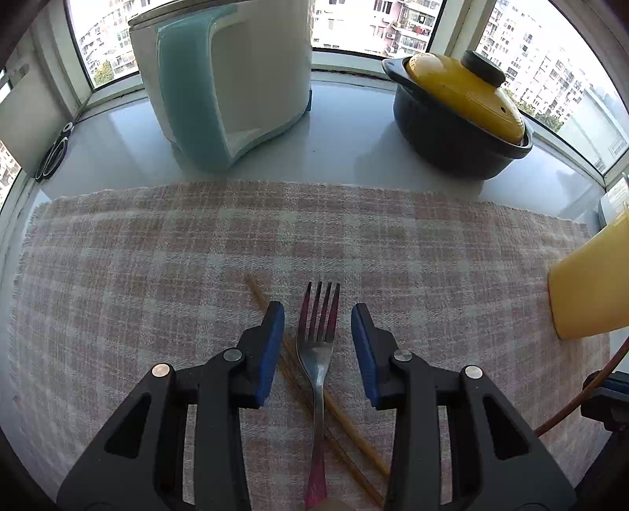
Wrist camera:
farther from camera (the table at [354, 157] vs the fork at [317, 354]): The table.
depth at the checked cloth at [157, 255]: 158 millimeters.
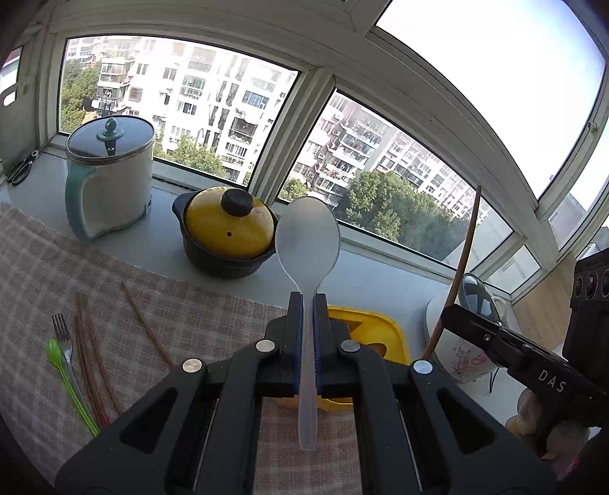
farther from camera (the white kettle at [110, 171] vs point [478, 382]): Point [478, 382].
depth at the yellow tray at [396, 331]: 269 millimeters.
